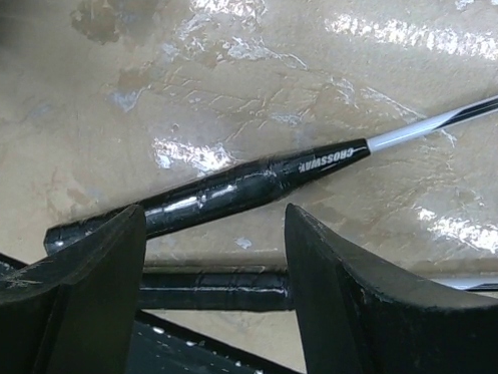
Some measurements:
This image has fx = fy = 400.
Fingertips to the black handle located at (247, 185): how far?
I estimate 6.1 cm.
